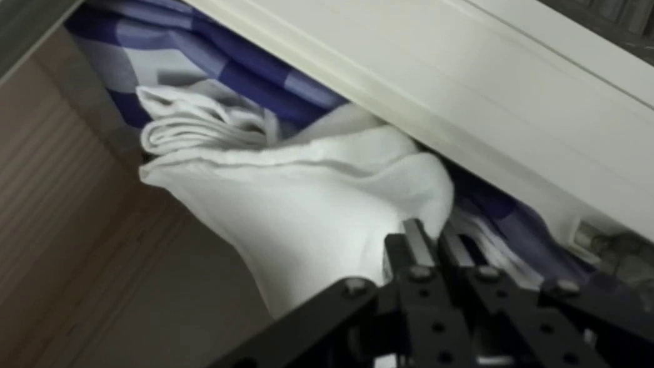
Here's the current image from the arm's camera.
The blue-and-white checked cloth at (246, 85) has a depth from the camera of 191 millimeters.
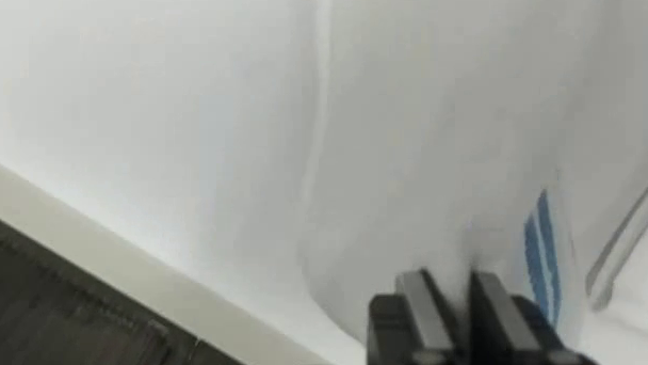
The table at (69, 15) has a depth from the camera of 501 millimeters.
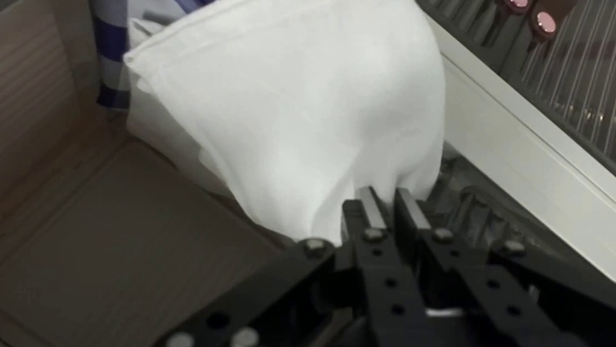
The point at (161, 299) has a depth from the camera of 404 millimeters.
